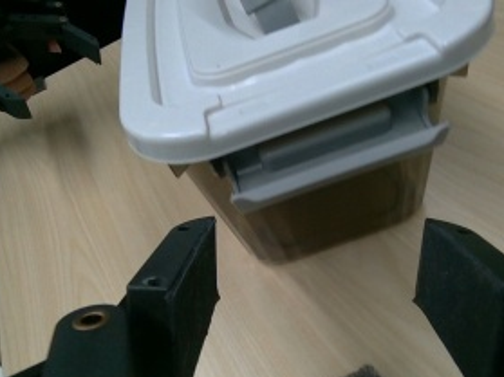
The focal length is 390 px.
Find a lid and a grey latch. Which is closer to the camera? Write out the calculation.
Lid: at (235, 76), depth ≈ 17.1 cm
Grey latch: at (275, 20), depth ≈ 20.3 cm
Depths: 17.1 < 20.3
Closer to the camera: lid
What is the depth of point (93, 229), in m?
0.33
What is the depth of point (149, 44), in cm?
21.4
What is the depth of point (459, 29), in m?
0.15
